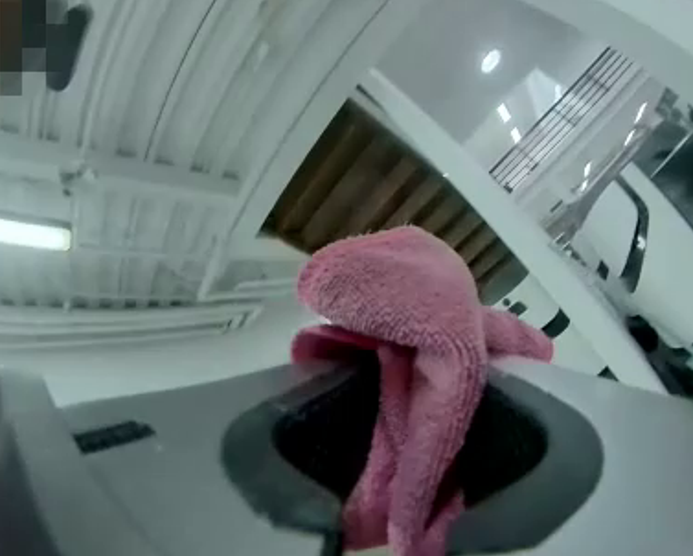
Tell me how far into the scene the cloth @ (401, 363) sits, measured from the camera. Give it in cm.
Answer:
around 9 centimeters
How far off is the spot at pixel (579, 2) from whoever took this picture in cm?
Answer:
around 47 centimeters
Which is at a greater distance from the camera, the spot at pixel (528, 306) or the spot at pixel (429, 192)?
Answer:
the spot at pixel (429, 192)
